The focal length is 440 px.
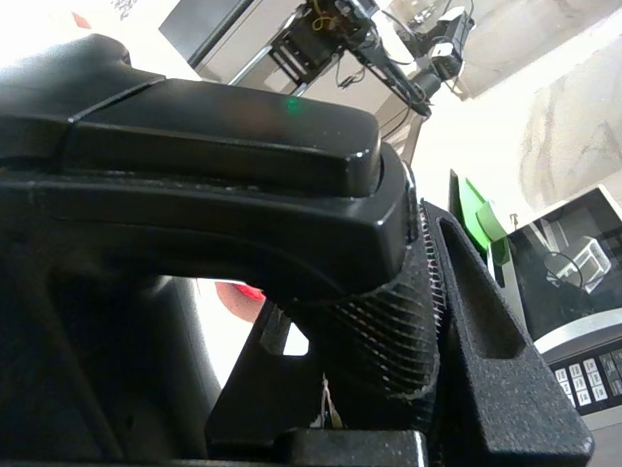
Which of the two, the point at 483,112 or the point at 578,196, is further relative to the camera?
the point at 483,112

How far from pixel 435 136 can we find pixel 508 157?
1.280ft

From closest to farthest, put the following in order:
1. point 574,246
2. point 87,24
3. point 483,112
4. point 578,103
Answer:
point 87,24 < point 574,246 < point 578,103 < point 483,112

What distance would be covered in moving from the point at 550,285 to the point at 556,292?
0.082 feet

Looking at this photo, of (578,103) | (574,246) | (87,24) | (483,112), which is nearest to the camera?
(87,24)

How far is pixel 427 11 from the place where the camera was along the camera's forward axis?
1.709 metres

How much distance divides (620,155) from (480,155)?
423 mm

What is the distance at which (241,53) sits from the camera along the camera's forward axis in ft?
4.775

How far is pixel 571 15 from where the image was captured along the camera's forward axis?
156.1 centimetres

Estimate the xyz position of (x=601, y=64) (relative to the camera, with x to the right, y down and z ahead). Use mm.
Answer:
(841, -489, 1205)

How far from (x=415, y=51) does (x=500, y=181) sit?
51.8cm

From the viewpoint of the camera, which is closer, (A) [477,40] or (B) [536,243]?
(B) [536,243]

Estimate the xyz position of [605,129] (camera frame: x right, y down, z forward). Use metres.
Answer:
(0.905, -0.318, 1.280)

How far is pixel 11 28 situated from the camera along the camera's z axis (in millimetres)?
384

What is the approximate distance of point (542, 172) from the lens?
1397 mm

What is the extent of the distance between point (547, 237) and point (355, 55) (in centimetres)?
67.6

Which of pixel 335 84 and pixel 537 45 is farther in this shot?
pixel 537 45

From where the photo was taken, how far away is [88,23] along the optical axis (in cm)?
42.5

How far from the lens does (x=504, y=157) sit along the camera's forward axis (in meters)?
1.413

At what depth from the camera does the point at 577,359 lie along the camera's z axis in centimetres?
57.2

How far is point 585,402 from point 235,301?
1.508 ft

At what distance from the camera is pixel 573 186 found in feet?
4.565

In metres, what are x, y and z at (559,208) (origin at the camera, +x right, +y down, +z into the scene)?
(0.495, -0.049, 0.837)
